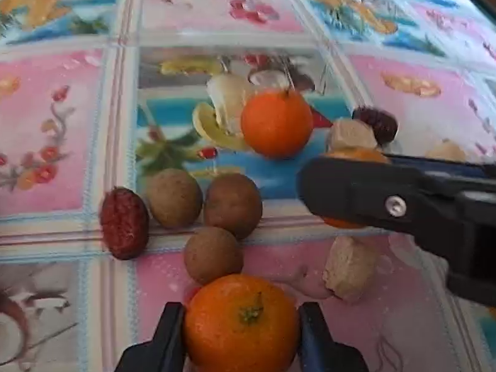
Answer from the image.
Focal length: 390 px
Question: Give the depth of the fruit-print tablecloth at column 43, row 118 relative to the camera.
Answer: 7.1 inches

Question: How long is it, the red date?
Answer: 1.1 inches

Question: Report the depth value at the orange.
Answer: 4.0 inches

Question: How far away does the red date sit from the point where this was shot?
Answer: 5.4 inches

